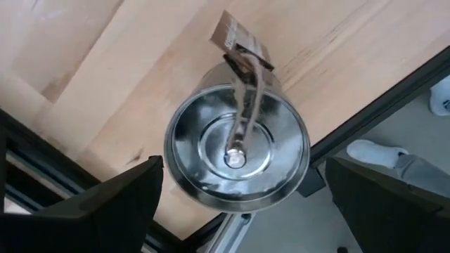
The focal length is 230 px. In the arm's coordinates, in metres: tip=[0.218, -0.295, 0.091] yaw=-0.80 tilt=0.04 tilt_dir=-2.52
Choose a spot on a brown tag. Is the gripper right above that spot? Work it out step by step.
Brown tag: pixel (235, 41)
Going straight down, the gripper lands at: (246, 159)
Gap right in the image: about -0.006 m
Gap up in the image: about 0.057 m
Image right, in the arm's axes = (cos(yaw), sin(yaw)) = (cos(-0.80), sin(-0.80)) = (0.697, -0.717)
Image up, in the arm's axes = (-sin(yaw), cos(yaw)) = (0.717, 0.697)
Move = gap right * image right + gap up * image up = -0.006 * (0.697, -0.717) + 0.057 * (0.717, 0.697) = (0.037, 0.044) m
Target = tip + move = (0.218, -0.295) + (0.037, 0.044) = (0.255, -0.251) m
Length of the move = sqrt(0.037^2 + 0.044^2) = 0.057 m
Lined up (within 0.02 m)? 0.057 >= 0.02, so no
